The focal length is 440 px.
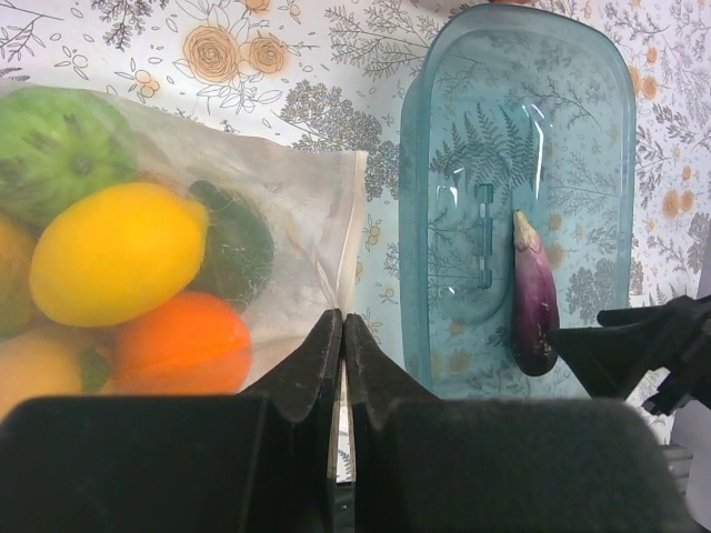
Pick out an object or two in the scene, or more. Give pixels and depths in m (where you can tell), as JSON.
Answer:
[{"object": "zip-top bag", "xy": [301, 212], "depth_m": 0.344}, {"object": "zipper", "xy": [353, 222]}, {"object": "lemon", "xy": [117, 250], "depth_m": 0.214}]

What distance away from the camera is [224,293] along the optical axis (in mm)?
317

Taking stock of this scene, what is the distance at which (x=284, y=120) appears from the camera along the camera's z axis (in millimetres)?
341

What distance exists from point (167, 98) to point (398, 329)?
0.269 m

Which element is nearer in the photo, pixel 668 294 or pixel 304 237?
pixel 304 237

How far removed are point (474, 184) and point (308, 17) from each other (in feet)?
0.705

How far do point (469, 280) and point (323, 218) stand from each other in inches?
6.97

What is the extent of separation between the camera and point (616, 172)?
53.1cm

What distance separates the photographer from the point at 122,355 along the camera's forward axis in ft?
0.812

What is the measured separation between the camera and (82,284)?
210 millimetres

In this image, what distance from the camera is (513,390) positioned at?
0.487 metres

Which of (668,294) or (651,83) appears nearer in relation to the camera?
(651,83)

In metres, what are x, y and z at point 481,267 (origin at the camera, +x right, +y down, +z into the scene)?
(0.138, -0.004, 0.446)

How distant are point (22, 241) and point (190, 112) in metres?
0.138

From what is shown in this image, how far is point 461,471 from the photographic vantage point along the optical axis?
3.1cm

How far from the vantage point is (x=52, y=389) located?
235mm

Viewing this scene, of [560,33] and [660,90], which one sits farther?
[660,90]

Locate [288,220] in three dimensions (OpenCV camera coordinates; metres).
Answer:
(-0.045, -0.039, 0.340)
